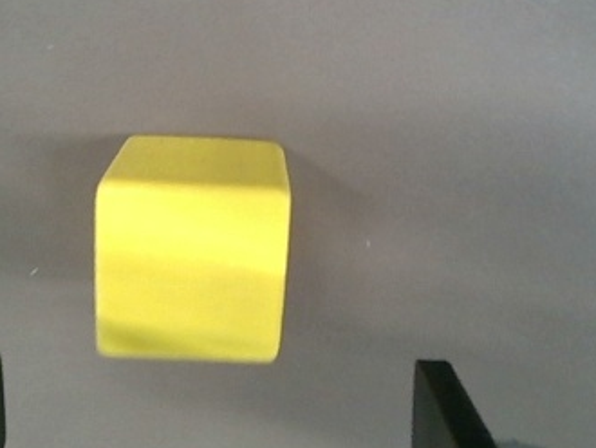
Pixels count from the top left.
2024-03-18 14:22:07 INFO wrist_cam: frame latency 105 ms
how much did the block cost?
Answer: can't tell from the photo
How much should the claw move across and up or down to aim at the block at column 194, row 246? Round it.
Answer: left by 1 centimeter / up by 3 centimeters
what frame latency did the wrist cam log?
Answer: 105 ms
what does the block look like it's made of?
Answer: painted wood or maybe plastic
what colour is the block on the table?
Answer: yellow
